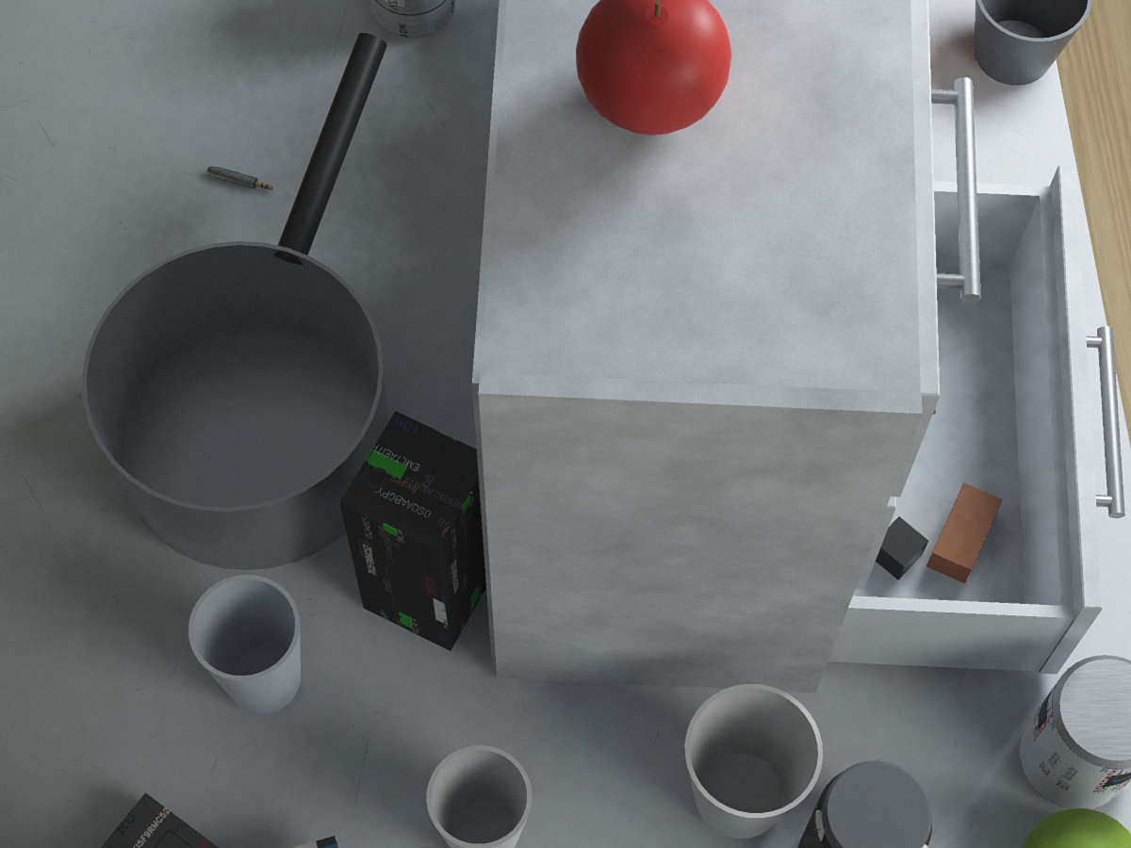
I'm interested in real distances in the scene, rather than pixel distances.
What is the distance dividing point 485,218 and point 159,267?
439mm

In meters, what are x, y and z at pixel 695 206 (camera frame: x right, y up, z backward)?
(0.066, 0.111, -1.101)

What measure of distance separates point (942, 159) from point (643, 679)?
47.9 cm

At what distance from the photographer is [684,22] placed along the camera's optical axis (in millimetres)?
1063

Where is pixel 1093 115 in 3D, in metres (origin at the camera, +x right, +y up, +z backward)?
(0.598, 0.349, -2.440)

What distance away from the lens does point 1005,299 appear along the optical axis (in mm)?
1577

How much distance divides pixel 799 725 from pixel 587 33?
19.73 inches

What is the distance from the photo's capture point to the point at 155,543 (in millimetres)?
1507

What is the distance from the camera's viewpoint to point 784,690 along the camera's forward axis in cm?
146.4

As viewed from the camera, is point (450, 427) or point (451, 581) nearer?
point (451, 581)

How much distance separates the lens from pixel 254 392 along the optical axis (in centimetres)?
155.2

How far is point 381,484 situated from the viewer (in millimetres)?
1319

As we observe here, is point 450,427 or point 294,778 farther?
point 450,427

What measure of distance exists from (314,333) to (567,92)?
49.0 cm

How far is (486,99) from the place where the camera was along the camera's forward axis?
1662mm

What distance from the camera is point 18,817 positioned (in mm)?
1426

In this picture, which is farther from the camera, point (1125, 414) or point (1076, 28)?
point (1125, 414)
